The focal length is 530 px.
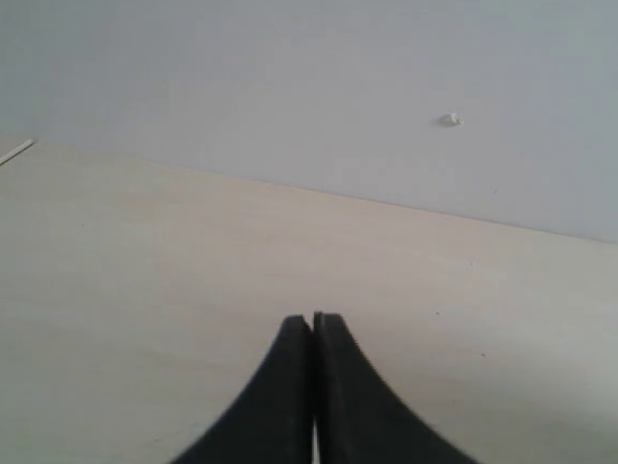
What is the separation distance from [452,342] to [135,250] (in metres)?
0.31

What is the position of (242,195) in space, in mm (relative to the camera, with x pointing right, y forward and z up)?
(-83, 652, 45)

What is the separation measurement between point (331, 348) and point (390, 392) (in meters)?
0.02

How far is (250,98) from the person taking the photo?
630 millimetres

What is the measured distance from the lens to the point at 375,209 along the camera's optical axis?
68.1 centimetres

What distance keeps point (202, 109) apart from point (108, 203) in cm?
15.9

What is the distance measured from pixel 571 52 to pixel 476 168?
0.536 feet

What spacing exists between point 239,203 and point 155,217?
0.10 meters

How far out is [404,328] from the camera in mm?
479

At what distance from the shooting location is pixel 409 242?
61.9 centimetres

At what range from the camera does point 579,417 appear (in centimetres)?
42.0

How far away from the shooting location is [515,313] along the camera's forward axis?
1.736 feet

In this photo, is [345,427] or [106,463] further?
[106,463]

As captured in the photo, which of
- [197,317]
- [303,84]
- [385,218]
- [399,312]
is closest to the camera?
[197,317]

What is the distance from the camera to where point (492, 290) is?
1.830 feet

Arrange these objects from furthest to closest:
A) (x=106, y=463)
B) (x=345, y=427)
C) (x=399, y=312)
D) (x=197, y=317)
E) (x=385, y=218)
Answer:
(x=385, y=218)
(x=399, y=312)
(x=197, y=317)
(x=106, y=463)
(x=345, y=427)

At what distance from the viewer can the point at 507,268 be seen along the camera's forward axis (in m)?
0.60

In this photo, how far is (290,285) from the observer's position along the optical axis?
507 mm

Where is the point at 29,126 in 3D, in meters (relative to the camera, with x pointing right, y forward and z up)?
(-0.352, 0.670, 0.133)

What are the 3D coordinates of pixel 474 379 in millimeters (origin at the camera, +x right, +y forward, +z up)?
(133, 436, -118)

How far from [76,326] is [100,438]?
0.11 m

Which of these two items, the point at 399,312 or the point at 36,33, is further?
the point at 36,33

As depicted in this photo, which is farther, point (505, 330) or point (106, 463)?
point (505, 330)
